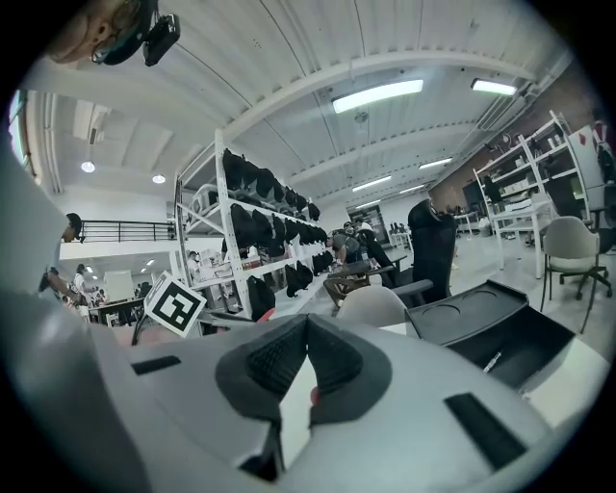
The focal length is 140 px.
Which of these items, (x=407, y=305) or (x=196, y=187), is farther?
(x=196, y=187)

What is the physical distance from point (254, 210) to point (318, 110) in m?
1.816

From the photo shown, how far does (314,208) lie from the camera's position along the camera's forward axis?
2.269 m

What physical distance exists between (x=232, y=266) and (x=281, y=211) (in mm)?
1146

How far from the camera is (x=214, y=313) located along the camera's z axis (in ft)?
0.761

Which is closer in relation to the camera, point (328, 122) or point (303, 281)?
point (303, 281)

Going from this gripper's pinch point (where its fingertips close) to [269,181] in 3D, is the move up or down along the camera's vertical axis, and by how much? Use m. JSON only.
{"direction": "up", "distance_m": 0.554}

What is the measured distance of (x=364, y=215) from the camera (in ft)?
14.874

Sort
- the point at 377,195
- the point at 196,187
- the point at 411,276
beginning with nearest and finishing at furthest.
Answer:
1. the point at 196,187
2. the point at 411,276
3. the point at 377,195

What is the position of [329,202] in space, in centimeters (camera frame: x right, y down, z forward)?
(74.6, -138.3, 472.5)

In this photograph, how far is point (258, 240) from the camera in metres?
0.819

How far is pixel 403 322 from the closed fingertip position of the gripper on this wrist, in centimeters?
63.0

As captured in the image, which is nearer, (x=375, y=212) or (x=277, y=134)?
(x=277, y=134)

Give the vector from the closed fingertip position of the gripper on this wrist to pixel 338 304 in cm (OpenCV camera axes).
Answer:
(33.0, 58.2, 132.4)

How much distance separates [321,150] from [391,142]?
150.7 cm

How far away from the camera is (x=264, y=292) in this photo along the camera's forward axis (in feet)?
2.334

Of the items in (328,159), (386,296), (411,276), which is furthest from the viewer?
(328,159)

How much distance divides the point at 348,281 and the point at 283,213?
45.70 inches

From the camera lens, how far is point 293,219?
4.875 ft

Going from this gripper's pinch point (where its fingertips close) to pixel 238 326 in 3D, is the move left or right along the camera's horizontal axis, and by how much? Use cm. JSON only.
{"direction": "left", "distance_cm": 10.9}

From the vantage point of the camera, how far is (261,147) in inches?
79.99

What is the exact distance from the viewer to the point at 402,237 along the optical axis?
4.265 m

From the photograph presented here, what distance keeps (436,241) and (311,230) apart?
1.297m

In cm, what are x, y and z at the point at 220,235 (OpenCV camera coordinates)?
(-82.3, -8.1, 126.1)

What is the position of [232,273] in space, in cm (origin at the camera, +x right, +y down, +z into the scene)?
(-38.2, 15.3, 68.4)

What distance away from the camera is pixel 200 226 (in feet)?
2.983

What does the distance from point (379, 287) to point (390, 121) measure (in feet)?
9.643
